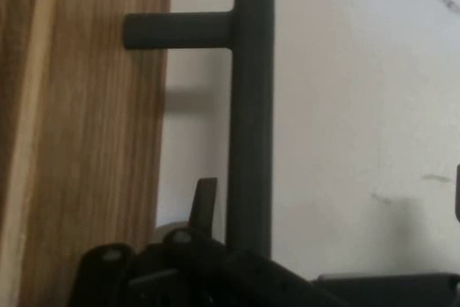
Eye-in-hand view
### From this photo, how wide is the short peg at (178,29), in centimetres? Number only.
1.3

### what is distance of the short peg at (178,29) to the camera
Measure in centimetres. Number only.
19.4

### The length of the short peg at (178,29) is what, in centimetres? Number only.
4.0

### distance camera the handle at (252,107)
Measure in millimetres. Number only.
177

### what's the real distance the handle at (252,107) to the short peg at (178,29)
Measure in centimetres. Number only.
4.2

